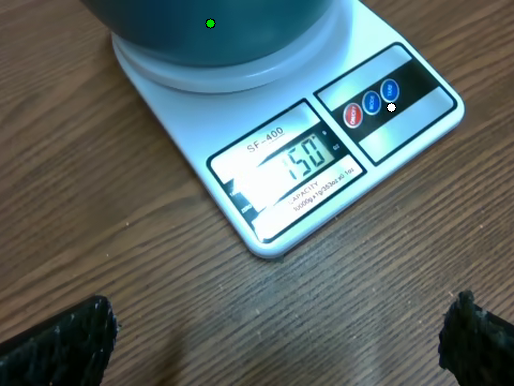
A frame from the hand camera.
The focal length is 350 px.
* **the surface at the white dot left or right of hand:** right
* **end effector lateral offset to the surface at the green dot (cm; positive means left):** 3.1
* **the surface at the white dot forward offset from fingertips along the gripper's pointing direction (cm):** 12.9
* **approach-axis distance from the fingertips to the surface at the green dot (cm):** 9.1
